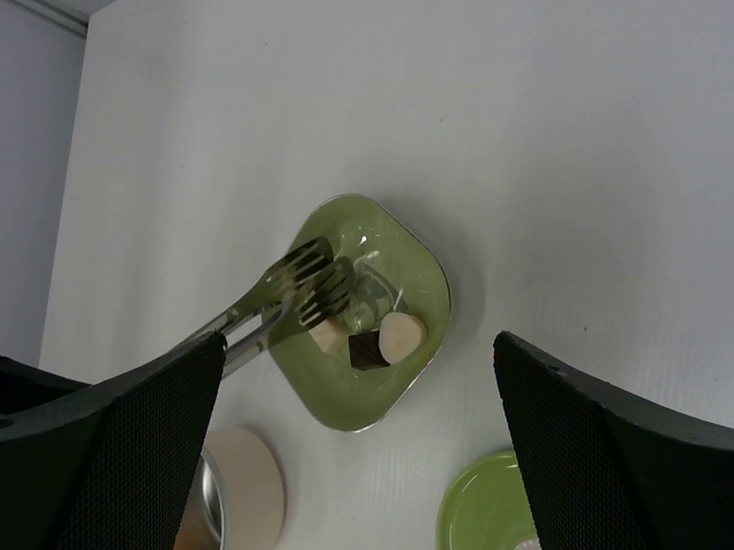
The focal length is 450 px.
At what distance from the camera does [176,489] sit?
112 millimetres

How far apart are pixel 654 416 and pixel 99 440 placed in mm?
100

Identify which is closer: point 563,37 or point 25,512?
point 25,512

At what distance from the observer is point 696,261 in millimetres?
224

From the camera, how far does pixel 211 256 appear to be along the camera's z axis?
0.459 metres

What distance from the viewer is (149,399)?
98 millimetres

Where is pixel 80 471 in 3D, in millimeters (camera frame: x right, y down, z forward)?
(-48, 32, 75)

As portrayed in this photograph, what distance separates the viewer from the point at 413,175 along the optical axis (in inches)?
12.90

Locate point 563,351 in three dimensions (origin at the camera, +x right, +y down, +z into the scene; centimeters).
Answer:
(11.3, 4.1, 25.6)

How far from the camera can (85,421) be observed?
0.077m

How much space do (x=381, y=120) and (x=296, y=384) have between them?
0.211 meters

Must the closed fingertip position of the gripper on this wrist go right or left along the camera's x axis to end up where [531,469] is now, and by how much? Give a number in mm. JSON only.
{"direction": "right", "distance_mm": 47}

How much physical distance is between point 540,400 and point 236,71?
0.469m

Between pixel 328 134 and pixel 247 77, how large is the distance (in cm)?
14.3

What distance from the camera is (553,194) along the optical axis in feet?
0.882

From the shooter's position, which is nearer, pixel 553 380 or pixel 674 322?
pixel 553 380

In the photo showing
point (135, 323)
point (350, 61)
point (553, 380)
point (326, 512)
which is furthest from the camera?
point (135, 323)

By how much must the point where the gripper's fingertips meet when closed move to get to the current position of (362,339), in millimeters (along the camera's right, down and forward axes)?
(1, 23, 174)

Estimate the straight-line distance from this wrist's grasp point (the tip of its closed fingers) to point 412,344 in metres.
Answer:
0.149

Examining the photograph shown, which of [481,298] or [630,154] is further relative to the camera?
[481,298]

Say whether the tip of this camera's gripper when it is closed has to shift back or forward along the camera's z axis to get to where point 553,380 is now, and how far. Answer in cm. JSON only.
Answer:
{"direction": "back", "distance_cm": 4.6}

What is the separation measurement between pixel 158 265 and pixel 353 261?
0.286 meters

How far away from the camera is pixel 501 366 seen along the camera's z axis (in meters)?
0.143

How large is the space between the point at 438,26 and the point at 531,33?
0.240 feet

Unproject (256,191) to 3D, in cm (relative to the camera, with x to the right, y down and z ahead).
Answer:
(-10.5, -8.3, 42.8)

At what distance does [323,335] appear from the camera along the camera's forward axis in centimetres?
34.1

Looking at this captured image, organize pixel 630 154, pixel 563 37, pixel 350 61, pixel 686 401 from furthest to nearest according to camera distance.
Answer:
pixel 350 61
pixel 563 37
pixel 630 154
pixel 686 401
